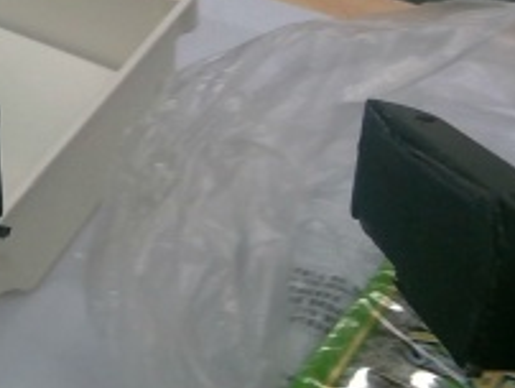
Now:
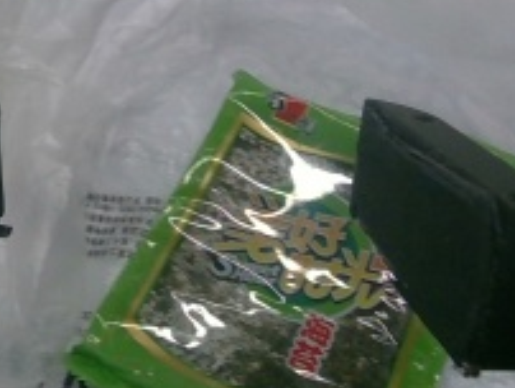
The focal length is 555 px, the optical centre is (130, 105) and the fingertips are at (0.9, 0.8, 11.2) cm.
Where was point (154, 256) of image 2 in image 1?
[353, 334]
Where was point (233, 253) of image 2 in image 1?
[425, 344]
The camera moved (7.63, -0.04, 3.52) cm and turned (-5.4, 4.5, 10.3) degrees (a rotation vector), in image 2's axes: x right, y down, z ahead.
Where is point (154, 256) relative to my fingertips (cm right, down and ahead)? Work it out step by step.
Same point in image 1: (353, 334)
Lens distortion: small
Without the rotation = (353, 334) rotated by (5.4, -4.5, -10.3) degrees = (329, 233)
Parallax in x = 329 − 154 = 175 px
Pixels from centre = 329 − 130 = 199 px
Depth = (focal length × move right − pixels from centre × move ahead) / parallax = (555 × 7.63 − 199 × 3.52) / 175 = (4234.65 − 700.48) / 175 = 3534.17 / 175 = 20.2 cm
Right of the camera = (x − centre x) × depth / focal length = (154 − 130) × 20.2 / 555 = 0.9 cm
Down from the camera = (y − centre y) × depth / focal length = (256 − 105) × 20.2 / 555 = 5.5 cm
Offset = (right, down, depth) − fingertips = (0.9, 5.5, 20.2) − (0.9, 0.8, 11.2) = (0.0, 4.7, 9.0) cm
Would closing now pinch that exact spot? no
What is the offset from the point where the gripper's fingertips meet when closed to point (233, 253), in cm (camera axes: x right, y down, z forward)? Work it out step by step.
Same point in image 1: (425, 344)
Lens distortion: small
Without the rotation = (425, 344) rotated by (5.4, -4.5, -10.3) degrees = (394, 228)
Parallax in x = 394 − 233 = 161 px
Pixels from centre = 394 − 130 = 264 px
Depth = (focal length × move right − pixels from centre × move ahead) / parallax = (555 × 7.63 − 264 × 3.52) / 161 = (4234.65 − 929.28) / 161 = 3305.37 / 161 = 20.5 cm
Right of the camera = (x − centre x) × depth / focal length = (233 − 130) × 20.5 / 555 = 3.8 cm
Down from the camera = (y − centre y) × depth / focal length = (253 − 105) × 20.5 / 555 = 5.5 cm
Offset = (right, down, depth) − fingertips = (3.8, 5.5, 20.5) − (0.9, 0.8, 11.2) = (2.9, 4.7, 9.3) cm
Would closing now pinch that exact spot? no
